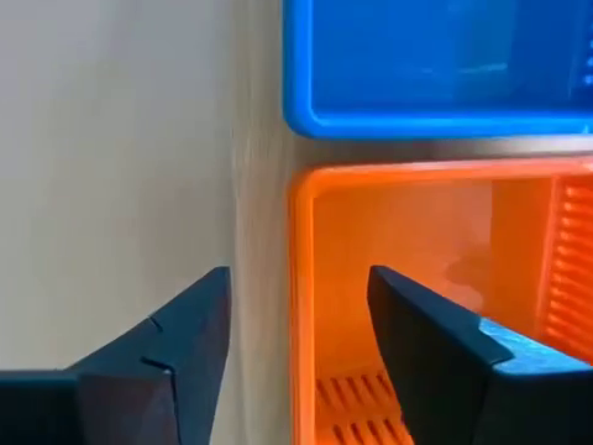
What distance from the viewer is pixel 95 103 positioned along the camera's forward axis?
0.209 meters

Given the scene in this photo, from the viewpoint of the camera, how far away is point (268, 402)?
0.258 meters

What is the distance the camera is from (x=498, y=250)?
0.830 ft

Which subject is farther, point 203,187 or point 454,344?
point 203,187

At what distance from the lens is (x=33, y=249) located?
21.5 cm

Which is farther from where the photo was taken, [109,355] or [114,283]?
[114,283]

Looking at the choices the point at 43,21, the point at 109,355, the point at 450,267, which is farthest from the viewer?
the point at 450,267

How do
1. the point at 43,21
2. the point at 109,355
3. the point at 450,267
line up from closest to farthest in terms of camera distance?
the point at 109,355, the point at 43,21, the point at 450,267

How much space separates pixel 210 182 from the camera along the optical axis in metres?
0.229

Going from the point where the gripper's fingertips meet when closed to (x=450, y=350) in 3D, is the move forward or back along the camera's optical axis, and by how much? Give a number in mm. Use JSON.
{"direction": "back", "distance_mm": 41}

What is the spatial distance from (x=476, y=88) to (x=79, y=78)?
0.722 feet

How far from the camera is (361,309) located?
0.243 meters

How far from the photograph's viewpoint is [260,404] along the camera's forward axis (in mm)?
256

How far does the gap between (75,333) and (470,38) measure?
0.281 meters

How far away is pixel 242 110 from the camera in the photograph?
22.6 centimetres

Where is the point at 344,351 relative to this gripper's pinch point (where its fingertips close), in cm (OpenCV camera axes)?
(2.4, 5.9, 13.4)

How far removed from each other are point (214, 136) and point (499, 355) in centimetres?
19.3

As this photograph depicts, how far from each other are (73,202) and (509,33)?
264 millimetres

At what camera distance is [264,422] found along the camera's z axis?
257 millimetres

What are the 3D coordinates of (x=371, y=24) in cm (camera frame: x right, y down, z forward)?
(4.0, -10.7, 21.8)

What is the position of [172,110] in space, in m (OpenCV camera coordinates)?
(-0.069, -0.062, 0.218)

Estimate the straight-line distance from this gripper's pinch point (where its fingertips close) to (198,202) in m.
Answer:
0.138

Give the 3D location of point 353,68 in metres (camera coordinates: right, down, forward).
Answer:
(0.031, -0.083, 0.220)

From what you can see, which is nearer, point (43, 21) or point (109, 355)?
point (109, 355)

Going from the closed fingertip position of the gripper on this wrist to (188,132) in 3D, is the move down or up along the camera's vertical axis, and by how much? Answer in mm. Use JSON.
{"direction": "up", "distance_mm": 69}

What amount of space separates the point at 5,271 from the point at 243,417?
0.167 m

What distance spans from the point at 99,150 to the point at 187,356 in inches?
7.26
